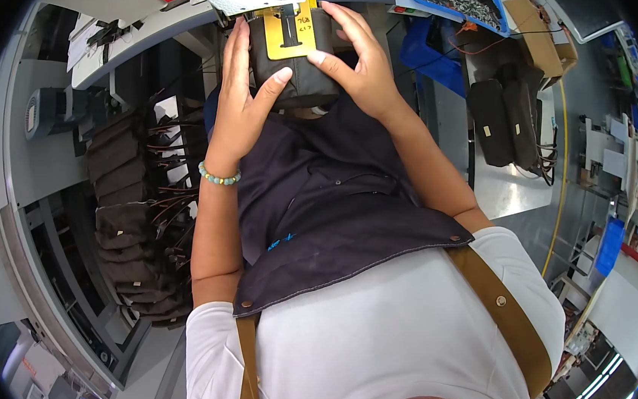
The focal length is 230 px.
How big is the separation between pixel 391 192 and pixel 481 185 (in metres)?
0.386

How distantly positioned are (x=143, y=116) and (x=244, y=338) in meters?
0.600

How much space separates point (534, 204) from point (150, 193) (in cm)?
129.7

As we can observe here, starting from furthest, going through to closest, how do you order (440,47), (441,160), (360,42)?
(440,47), (441,160), (360,42)

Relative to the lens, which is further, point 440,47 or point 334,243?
point 440,47

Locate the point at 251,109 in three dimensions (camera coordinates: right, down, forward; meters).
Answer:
(-0.066, -0.090, 0.213)

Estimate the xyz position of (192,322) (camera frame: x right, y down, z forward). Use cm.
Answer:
(-16.4, 15.5, 23.8)

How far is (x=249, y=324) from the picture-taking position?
19.0cm

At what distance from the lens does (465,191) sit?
31.6 cm

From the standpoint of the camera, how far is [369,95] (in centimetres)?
22.0

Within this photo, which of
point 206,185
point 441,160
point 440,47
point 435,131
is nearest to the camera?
point 206,185

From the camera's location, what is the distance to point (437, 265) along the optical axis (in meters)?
0.194

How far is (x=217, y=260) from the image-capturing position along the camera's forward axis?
30.0 cm

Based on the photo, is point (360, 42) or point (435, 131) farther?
point (435, 131)

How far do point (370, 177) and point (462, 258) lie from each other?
25.1cm

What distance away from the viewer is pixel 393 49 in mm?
872

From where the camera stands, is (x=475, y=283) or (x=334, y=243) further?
(x=334, y=243)

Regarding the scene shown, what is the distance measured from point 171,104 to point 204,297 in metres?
0.552

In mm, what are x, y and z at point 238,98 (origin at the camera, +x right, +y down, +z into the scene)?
(-82, -105, 213)

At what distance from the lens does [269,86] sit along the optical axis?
0.207 metres

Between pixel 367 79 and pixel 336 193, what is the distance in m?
0.223

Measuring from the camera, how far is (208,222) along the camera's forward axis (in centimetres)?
27.9

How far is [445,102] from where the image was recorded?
1.113 meters
